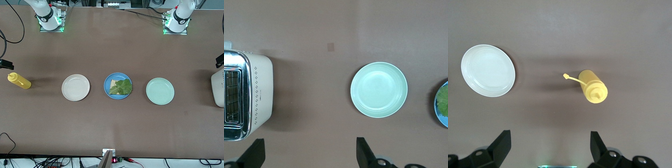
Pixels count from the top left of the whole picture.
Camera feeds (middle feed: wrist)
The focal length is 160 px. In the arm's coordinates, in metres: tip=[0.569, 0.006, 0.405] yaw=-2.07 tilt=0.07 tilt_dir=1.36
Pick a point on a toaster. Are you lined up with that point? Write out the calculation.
Toaster: pixel (232, 94)
Where the gripper would land: (325, 87)
Offset right in the image ≈ -0.248 m
Offset up in the image ≈ 0.007 m, ignoring height (the point only appears below the landing spot because of the viewpoint)
Image right, in the arm's axes = (cos(yaw), sin(yaw)) = (cos(-2.07), sin(-2.07)) = (-0.479, -0.878)
Image up, in the arm's axes = (-sin(yaw), cos(yaw)) = (0.878, -0.479)
Move = offset right × image right + offset up × image up = -0.248 × (-0.479, -0.878) + 0.007 × (0.878, -0.479) = (0.125, 0.214) m
New position = tip + move = (0.569, 0.006) + (0.125, 0.214) = (0.694, 0.220) m
Length of the move = √(0.125² + 0.214²) = 0.248 m
Lined up (within 0.02 m)? 0.248 ≥ 0.02, so no
